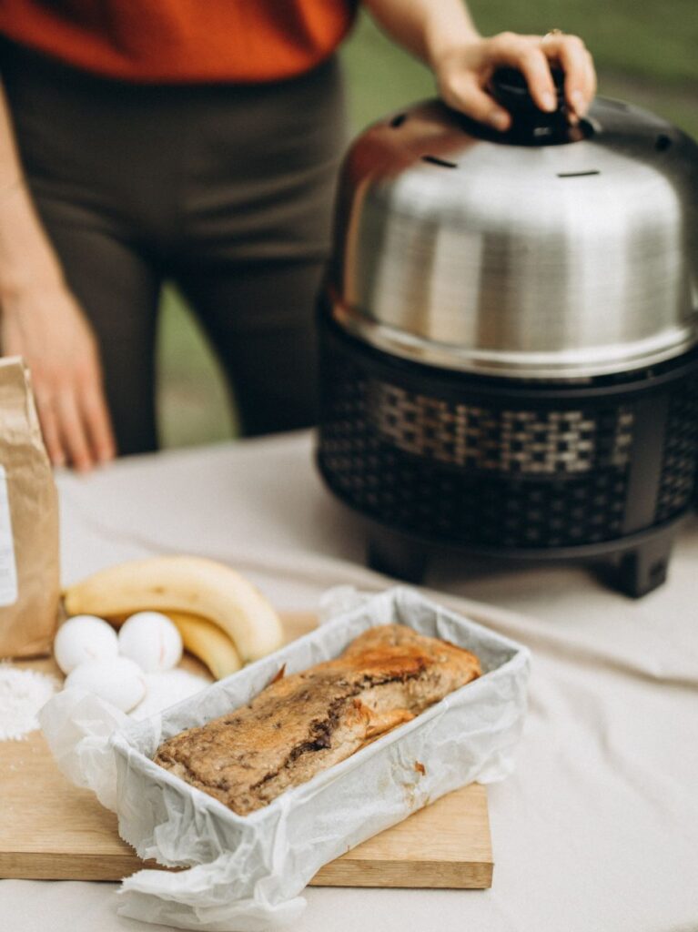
**How far does the camera sit from the bunch of bananas (m)?**
About 1.25m

**Estimate how far the white egg located at column 111, row 682 lies from the black grill handle located at column 530, row 110 in the physical scene. Give it in m.**
About 0.55m

**Camera-to-white egg located at column 111, row 682 range (m)?**
About 1.15m

**What's the distance to the black grill handle from the camera position (m)?**
About 1.28m

**what is distance between the banana bread loaf located at column 316, row 716 and the bunch of bananas located at column 188, row 604
Give it in m.**
About 0.21m

**need distance point column 426, row 329 to point column 571, row 387
Give it in m.**
About 0.12m

**Give me the difference in range between point column 571, row 387 and the banana bread loaf located at column 316, row 716, the first being farther. Give it in m.**
About 0.16m

**Is point column 581, row 742 less than 0.76m out from the lens? Return a boolean.**
False

